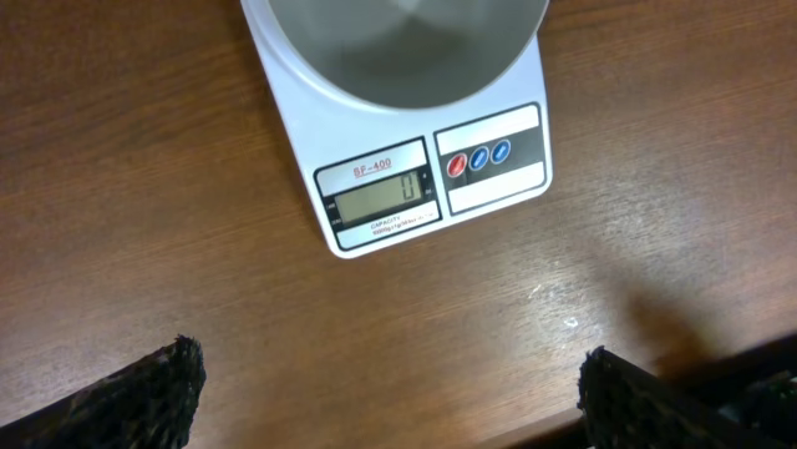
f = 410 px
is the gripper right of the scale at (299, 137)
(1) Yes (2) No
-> 1
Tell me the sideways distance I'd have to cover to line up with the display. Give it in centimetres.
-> Left 1.0 centimeters.
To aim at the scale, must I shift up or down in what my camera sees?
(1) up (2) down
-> 1
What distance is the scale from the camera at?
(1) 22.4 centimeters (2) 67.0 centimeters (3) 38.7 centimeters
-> 1
